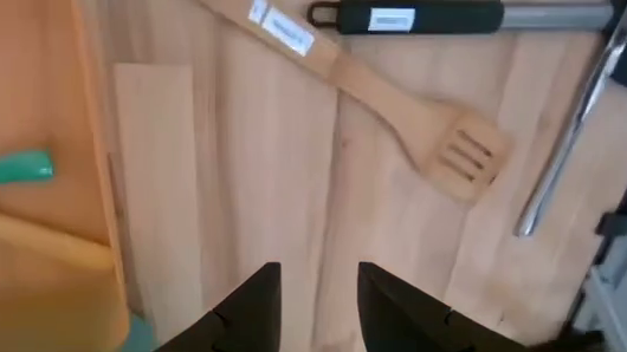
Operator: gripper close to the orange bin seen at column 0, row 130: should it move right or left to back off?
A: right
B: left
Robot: A
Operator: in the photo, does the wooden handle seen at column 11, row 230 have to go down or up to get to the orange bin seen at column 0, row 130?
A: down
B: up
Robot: B
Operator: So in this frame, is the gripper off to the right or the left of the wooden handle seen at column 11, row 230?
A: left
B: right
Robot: B
